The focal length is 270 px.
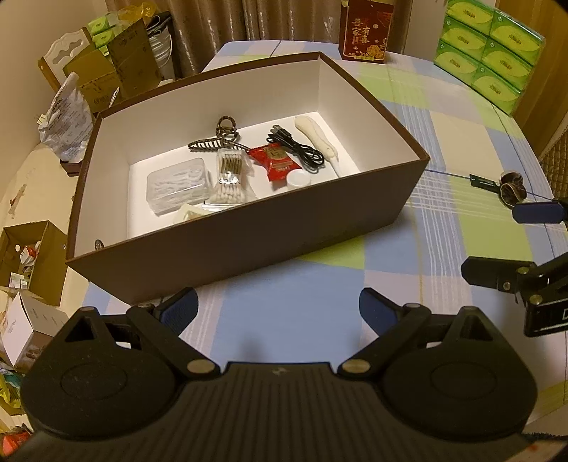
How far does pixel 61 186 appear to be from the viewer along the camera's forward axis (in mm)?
767

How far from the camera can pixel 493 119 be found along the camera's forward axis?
16.68 inches

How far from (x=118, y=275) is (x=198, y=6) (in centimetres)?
160.4

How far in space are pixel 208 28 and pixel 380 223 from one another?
5.121ft

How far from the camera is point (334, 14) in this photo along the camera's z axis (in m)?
1.097

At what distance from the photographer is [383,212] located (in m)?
0.271

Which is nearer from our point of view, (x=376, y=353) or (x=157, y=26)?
(x=376, y=353)

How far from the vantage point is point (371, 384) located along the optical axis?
53mm

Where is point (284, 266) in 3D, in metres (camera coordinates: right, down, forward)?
(0.005, 0.043, 0.284)

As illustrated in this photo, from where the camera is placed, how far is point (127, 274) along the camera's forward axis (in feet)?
0.678

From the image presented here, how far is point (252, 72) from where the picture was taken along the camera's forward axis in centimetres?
32.6

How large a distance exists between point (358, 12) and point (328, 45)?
17.7 centimetres

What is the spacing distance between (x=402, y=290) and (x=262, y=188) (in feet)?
0.693

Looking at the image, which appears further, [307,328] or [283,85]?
[283,85]

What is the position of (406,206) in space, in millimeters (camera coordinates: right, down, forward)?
(166, -26, 318)

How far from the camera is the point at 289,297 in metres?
0.266

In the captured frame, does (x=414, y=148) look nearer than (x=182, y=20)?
Yes
